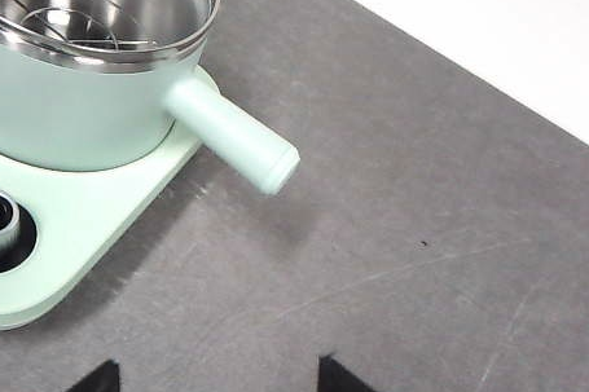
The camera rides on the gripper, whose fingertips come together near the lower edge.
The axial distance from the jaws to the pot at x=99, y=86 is 20.0 centimetres.
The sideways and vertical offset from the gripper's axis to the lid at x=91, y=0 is 8.2 centimetres to the left and 7.9 centimetres up.
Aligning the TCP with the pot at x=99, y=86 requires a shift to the left.
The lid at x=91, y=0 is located 32.4 centimetres from the end effector's fingertips.
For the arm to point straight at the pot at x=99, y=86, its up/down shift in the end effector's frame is 3.7 centimetres up.
